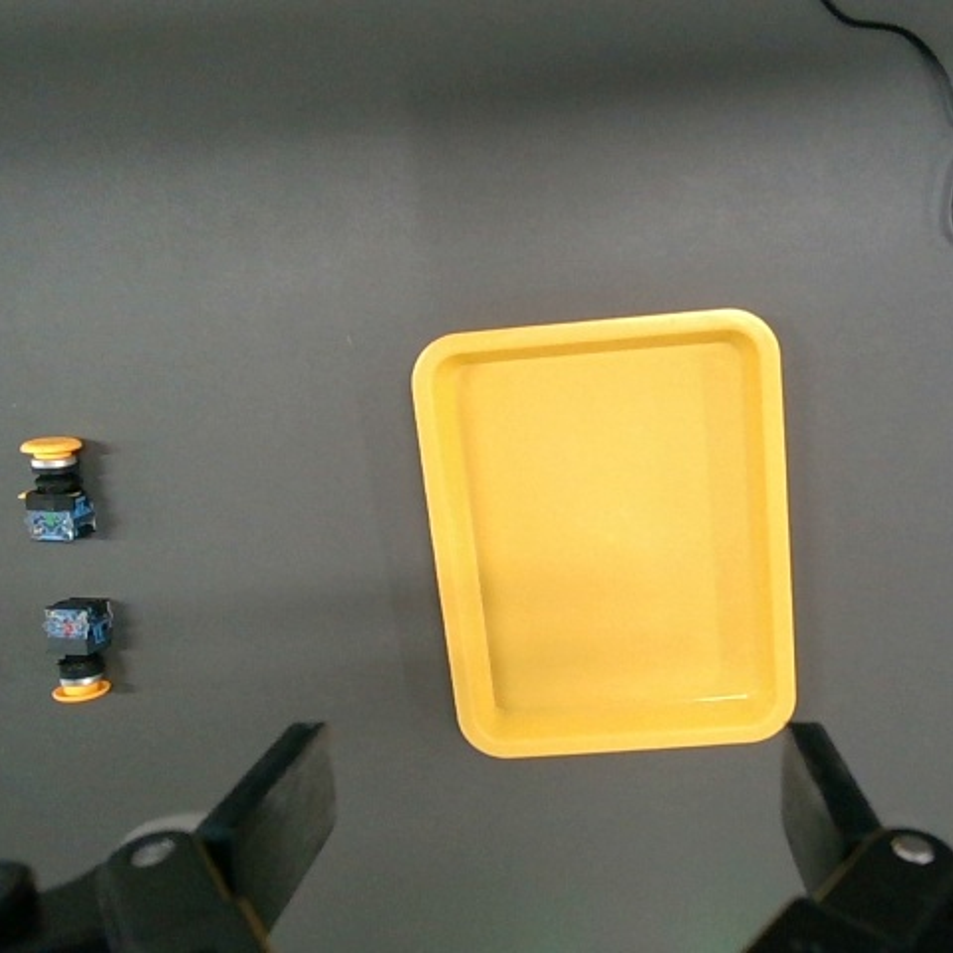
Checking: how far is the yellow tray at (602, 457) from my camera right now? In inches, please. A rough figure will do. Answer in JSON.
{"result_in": 23}

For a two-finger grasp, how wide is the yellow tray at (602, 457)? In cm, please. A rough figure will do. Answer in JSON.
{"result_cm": 26}

